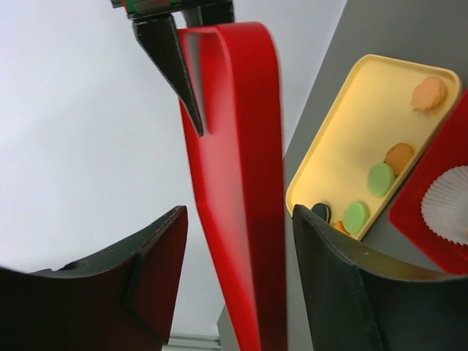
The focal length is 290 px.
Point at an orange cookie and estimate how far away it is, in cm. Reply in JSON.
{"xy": [400, 153], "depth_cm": 35.3}
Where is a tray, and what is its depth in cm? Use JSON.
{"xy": [371, 117], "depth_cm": 43.0}
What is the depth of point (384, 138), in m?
0.395
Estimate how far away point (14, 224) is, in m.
0.590
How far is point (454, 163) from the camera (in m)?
0.270
